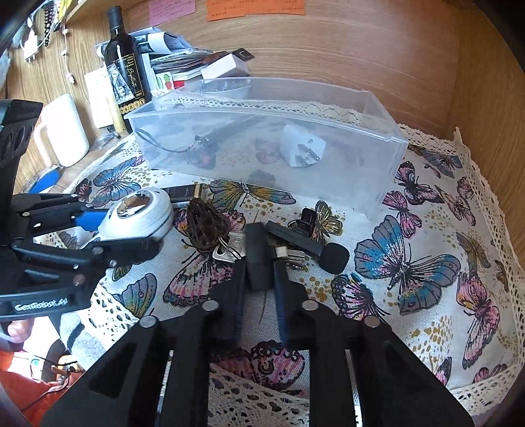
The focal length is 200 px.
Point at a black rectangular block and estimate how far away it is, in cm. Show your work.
Position in the image: (258, 259)
Endpoints: (244, 257), (274, 257)
Apparent size = 274 - 244 = 30 px
Real size: about 1.7 cm
Depth = focal length * real size / apparent size = 200 * 1.7 / 30 = 11.3 cm
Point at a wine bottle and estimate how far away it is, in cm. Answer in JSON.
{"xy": [126, 69], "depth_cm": 22.9}
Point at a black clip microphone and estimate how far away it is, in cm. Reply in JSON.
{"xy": [315, 246], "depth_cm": 12.2}
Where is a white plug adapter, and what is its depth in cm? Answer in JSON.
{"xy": [302, 148], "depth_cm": 13.7}
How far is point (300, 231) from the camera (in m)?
0.14
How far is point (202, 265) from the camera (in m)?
0.13
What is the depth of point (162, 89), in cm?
31.2
